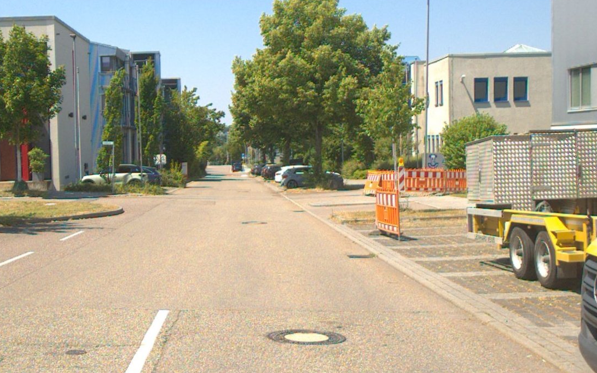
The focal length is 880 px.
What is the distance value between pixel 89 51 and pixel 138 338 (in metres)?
66.2

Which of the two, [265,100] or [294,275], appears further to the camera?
[265,100]

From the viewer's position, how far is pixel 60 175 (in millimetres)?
50722

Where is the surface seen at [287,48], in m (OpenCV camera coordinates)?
(-0.68, -7.71, 51.89)

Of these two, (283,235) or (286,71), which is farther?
(286,71)

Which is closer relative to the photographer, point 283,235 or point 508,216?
point 508,216

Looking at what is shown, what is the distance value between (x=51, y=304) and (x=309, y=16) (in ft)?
141

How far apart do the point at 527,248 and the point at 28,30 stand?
42.6 meters

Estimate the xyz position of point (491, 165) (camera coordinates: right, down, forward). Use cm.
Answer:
(306, -32, 1437)

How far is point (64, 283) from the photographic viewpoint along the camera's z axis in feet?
40.7

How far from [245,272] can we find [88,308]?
4.31m

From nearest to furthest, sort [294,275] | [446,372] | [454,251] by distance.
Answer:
[446,372] → [294,275] → [454,251]

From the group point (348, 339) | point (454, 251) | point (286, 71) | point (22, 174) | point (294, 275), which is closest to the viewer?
point (348, 339)

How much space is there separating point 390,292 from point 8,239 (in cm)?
1156

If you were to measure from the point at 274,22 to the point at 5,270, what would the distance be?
40288 mm

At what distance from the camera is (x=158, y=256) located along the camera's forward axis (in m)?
16.6

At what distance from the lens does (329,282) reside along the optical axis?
1305 centimetres

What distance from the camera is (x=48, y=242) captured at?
19585 mm

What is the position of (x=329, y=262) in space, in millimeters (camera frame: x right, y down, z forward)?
(550, 1300, 16043)

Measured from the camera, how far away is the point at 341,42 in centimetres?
5243

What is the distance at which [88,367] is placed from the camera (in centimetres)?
709

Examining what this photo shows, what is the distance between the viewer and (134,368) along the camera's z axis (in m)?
7.13

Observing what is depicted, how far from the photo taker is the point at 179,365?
24.1 feet
